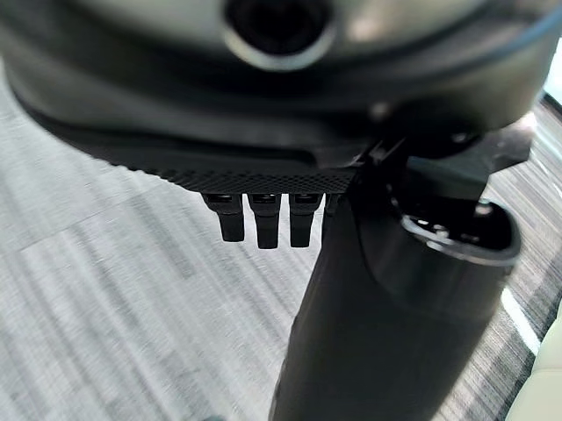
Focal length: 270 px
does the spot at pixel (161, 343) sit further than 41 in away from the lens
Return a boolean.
false
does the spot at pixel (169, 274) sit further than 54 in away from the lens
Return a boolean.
false
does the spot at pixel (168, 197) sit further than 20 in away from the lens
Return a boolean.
true
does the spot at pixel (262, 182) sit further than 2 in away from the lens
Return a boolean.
true
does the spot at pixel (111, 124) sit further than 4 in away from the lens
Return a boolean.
false
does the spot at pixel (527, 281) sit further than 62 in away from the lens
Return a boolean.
false
